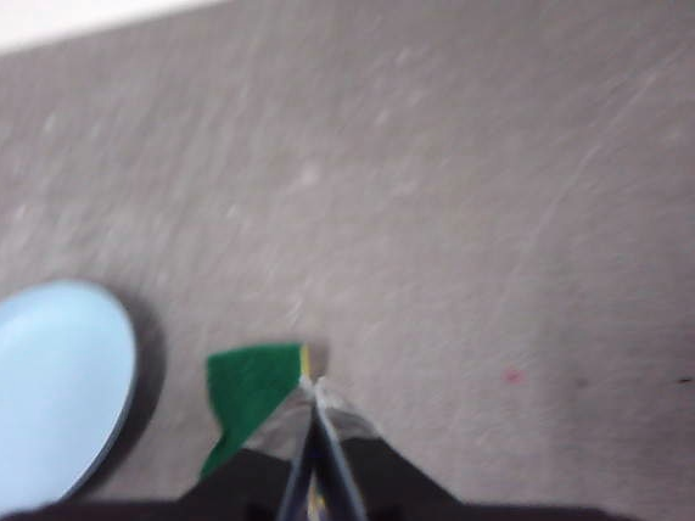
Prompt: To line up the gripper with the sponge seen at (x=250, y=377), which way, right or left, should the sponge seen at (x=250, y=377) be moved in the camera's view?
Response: right

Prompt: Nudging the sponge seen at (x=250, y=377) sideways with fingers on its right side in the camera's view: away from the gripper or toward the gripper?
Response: away from the gripper

